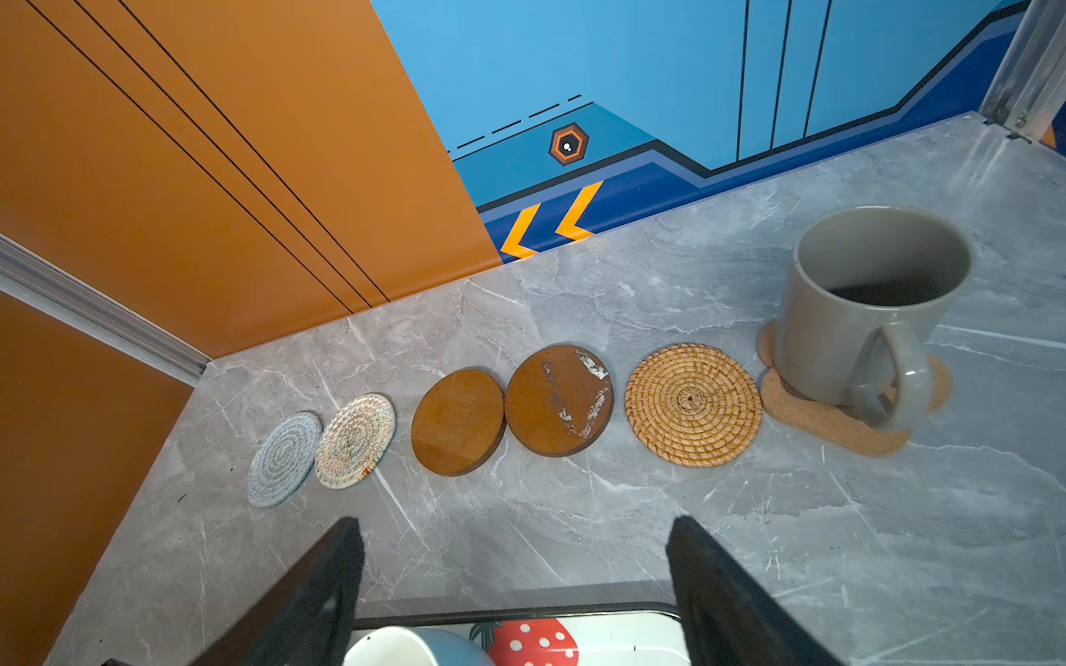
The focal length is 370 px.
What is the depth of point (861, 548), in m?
0.240
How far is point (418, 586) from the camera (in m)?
0.324
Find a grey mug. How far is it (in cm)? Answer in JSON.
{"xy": [865, 322], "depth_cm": 21.0}
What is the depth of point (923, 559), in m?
0.227
